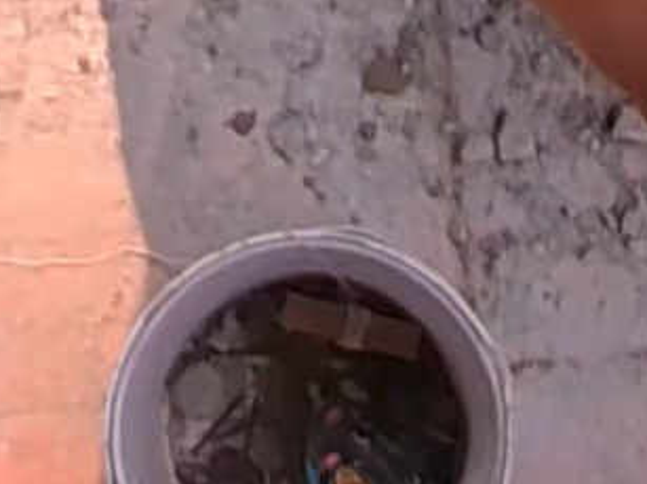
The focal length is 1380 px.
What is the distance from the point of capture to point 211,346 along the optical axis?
0.800 m

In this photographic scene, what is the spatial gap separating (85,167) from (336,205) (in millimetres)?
154

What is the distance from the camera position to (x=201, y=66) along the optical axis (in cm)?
84.5

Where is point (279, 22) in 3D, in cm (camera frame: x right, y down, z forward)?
(-2.7, -13.4, 84.5)

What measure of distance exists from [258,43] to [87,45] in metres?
0.104

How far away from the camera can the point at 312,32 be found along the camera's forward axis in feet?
2.768

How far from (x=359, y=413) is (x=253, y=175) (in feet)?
0.542

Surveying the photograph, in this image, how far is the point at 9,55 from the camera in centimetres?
84.2

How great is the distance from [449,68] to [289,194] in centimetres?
12.4

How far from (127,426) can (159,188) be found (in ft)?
0.772

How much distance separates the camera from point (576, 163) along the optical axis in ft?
2.757

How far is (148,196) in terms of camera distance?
0.834 metres

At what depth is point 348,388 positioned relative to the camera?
791mm

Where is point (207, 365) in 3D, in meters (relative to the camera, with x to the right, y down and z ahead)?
(-0.068, 0.072, 0.799)

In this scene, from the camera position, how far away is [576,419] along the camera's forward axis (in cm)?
81.5

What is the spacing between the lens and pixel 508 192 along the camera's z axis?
833 millimetres

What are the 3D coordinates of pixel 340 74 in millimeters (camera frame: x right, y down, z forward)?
(10, -101, 841)

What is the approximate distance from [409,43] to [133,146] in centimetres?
17.9
